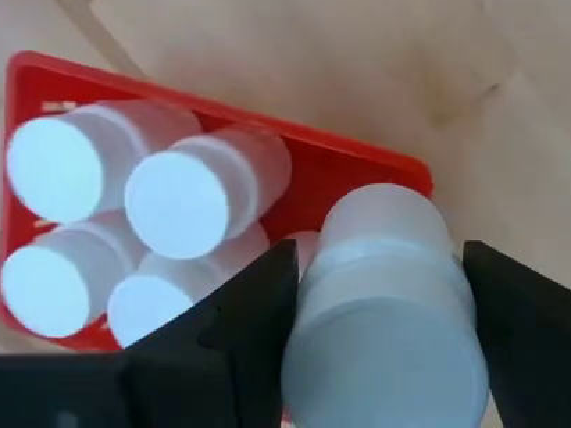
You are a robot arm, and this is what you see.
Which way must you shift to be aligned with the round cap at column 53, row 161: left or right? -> Left
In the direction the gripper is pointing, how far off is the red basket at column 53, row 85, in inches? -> 2.6 inches
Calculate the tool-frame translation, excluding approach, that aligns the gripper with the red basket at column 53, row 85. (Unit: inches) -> 4.5 inches left and 1.3 inches up
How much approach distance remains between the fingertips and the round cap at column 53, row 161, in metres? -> 0.033 metres
